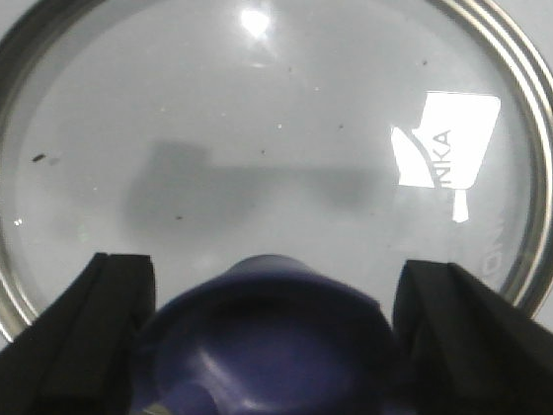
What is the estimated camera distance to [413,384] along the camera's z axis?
0.098 m

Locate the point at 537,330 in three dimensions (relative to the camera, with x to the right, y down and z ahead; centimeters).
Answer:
(4.4, 2.0, 8.3)

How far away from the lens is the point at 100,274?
0.098m

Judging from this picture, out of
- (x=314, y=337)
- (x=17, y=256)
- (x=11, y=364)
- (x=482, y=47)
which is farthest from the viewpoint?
(x=17, y=256)

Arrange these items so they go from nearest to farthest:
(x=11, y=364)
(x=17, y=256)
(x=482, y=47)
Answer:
(x=11, y=364), (x=482, y=47), (x=17, y=256)

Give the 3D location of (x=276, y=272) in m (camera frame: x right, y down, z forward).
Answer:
(0.000, 0.012, 0.091)

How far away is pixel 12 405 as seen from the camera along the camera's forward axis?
69 millimetres

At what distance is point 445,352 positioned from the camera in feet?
0.279

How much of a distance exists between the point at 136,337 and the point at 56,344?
1.5 cm

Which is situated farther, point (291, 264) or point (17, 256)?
point (17, 256)

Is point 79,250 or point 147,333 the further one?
point 79,250

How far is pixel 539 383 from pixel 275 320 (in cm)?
4.5

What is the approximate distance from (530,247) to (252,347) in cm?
9.6

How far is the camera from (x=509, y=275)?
0.503 ft

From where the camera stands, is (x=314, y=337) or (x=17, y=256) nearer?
(x=314, y=337)

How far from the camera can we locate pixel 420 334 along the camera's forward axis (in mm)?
97

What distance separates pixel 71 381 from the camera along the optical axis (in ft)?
0.245

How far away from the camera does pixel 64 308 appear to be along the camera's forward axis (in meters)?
0.088

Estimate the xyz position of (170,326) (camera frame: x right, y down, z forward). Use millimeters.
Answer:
(-20, 22, 93)

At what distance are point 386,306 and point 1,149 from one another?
0.123 metres

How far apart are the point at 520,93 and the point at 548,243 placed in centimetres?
4.7

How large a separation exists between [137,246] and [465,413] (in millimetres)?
103

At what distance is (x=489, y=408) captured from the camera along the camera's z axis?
3.05 inches
